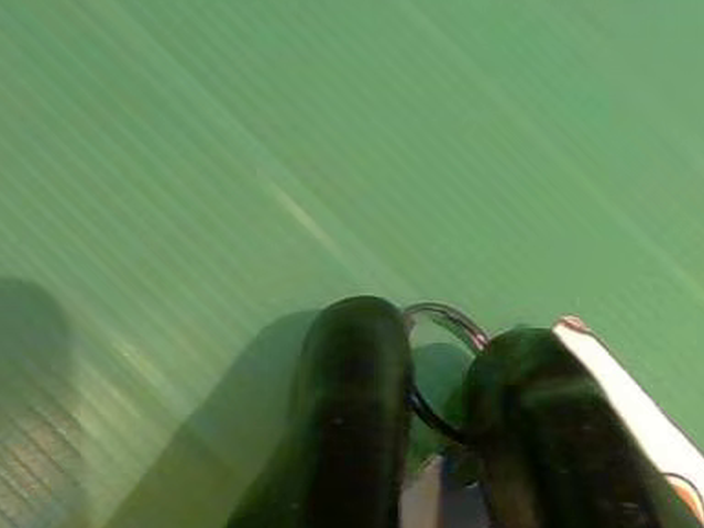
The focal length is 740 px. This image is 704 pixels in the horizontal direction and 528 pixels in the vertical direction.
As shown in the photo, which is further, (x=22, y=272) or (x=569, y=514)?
(x=22, y=272)

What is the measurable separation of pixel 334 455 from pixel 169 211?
62mm

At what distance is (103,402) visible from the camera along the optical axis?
101mm

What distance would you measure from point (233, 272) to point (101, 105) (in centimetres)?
3.5

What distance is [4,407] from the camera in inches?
3.82

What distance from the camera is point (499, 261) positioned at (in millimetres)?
129

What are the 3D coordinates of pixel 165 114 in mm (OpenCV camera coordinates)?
(-30, -24, 123)

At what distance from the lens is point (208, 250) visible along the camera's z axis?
11.5 cm

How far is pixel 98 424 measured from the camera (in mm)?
101

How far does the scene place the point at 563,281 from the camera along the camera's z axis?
13.1 centimetres

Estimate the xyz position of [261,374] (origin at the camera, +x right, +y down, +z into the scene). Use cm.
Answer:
(-1.4, 1.7, 11.1)

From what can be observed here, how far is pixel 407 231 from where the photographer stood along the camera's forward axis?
0.13m

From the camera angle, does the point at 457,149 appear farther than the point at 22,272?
Yes

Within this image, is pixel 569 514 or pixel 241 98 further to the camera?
pixel 241 98

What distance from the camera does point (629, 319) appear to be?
0.432 feet

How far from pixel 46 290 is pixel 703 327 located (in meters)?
0.11

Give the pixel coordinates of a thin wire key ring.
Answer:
[448,321]

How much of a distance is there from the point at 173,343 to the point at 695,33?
0.13m
